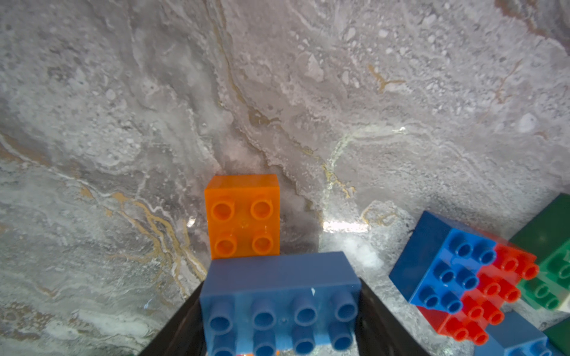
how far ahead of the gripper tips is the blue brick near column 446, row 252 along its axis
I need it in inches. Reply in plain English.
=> The approach depth from the fingertips to the blue brick near column 446, row 252 is about 0.6 inches.
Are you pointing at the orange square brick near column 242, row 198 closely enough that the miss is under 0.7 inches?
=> No.
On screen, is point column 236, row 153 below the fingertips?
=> No.
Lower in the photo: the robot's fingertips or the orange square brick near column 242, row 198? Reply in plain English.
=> The robot's fingertips are lower in the photo.
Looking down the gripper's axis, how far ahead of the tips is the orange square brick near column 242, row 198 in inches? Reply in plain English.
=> The approach depth from the fingertips to the orange square brick near column 242, row 198 is about 0.4 inches.
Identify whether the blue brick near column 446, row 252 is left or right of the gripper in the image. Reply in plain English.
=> To reach the blue brick near column 446, row 252, the hand has to go right.
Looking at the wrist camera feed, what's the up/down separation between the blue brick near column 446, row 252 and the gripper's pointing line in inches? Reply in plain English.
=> In the end effector's frame, the blue brick near column 446, row 252's up/down displacement from the approach line is 0.2 inches up.
